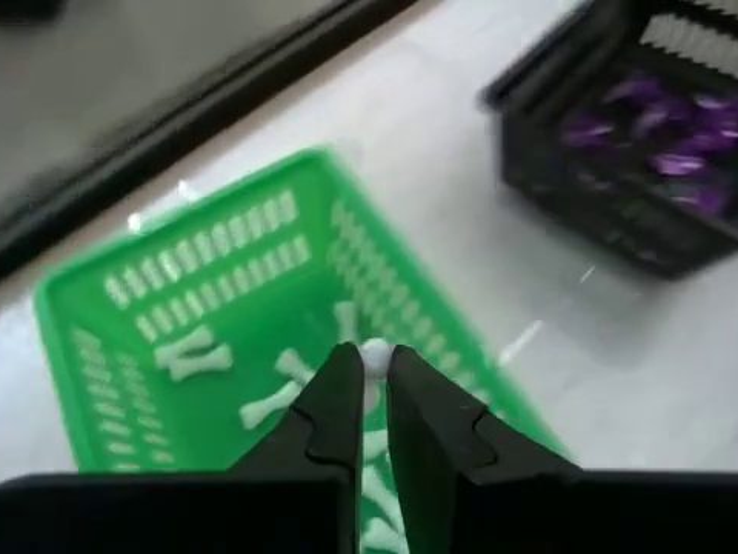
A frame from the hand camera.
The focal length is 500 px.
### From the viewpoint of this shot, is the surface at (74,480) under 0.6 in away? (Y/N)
N

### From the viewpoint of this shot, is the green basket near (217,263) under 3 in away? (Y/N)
N

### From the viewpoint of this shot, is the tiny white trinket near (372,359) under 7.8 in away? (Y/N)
Y

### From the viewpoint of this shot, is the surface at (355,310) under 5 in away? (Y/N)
N

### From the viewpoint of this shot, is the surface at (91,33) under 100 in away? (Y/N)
Y

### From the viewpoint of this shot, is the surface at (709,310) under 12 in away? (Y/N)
Y

